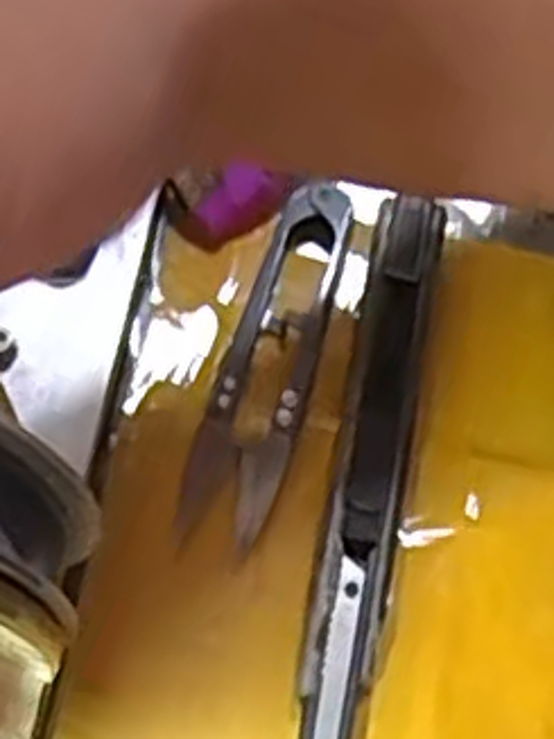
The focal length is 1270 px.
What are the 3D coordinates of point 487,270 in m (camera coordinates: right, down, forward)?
(0.055, -0.026, 0.333)

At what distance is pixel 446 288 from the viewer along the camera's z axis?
1.076 ft

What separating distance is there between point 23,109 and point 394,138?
0.313 feet

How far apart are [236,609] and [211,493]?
28mm

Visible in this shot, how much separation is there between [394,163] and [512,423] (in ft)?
0.317

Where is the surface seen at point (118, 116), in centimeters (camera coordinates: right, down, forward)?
(-2.2, -3.4, 17.0)

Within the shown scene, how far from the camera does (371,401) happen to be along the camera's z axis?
0.312m

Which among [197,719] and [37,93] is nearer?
[37,93]

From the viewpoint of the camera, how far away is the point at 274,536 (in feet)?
0.998

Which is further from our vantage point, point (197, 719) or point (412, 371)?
point (412, 371)

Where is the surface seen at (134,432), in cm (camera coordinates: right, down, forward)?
(-3.5, 1.5, 31.3)

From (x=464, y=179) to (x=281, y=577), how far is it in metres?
0.105

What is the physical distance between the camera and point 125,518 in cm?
30.5

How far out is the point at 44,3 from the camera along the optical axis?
0.165 meters

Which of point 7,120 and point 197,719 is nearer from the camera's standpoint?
point 7,120

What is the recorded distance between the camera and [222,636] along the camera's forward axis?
11.55 inches

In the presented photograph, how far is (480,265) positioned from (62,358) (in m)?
0.112

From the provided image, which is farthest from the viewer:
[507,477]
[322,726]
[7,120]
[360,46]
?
[507,477]

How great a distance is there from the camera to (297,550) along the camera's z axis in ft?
0.994

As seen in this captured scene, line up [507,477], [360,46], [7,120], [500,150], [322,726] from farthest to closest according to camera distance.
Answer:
[507,477]
[322,726]
[500,150]
[360,46]
[7,120]

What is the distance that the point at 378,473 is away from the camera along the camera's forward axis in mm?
302

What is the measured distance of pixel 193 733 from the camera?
0.931 feet

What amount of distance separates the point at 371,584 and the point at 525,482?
48 mm
